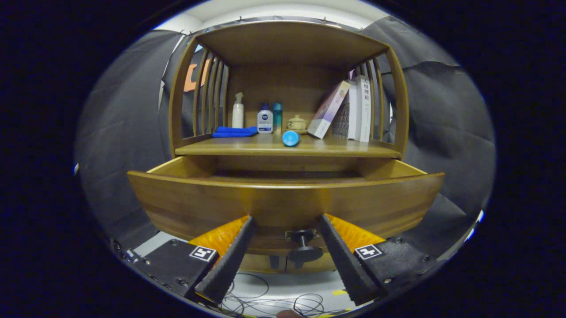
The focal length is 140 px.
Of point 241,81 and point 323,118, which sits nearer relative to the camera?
point 323,118

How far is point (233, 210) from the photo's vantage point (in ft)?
0.437

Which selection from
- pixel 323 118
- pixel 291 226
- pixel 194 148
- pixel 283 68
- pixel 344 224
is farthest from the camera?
pixel 283 68

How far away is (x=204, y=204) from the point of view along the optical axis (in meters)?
0.130

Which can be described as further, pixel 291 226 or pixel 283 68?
pixel 283 68

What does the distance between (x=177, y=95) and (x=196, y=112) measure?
0.101 metres

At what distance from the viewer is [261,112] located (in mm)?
504

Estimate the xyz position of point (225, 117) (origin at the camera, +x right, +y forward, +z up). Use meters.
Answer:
(-0.258, 0.528, 0.210)

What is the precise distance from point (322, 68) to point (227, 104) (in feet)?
1.504

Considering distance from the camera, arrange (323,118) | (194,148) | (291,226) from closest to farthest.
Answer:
(291,226) < (194,148) < (323,118)

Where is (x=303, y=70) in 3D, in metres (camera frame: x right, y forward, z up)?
(0.072, 0.493, 0.453)

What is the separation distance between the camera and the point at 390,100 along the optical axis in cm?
68.9

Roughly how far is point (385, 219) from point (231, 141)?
374 mm

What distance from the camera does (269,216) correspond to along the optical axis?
136 millimetres

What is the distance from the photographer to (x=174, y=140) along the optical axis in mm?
234

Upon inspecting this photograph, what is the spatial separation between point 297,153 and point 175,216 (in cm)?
23.5

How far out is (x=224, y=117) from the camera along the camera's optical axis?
0.525m

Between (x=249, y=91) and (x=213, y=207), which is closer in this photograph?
(x=213, y=207)

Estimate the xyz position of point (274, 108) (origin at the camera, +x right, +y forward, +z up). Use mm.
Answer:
(-47, 517, 235)

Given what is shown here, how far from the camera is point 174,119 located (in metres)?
0.218

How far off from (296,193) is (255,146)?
0.594 feet

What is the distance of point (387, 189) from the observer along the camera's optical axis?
0.426ft

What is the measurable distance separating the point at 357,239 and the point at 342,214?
0.053m
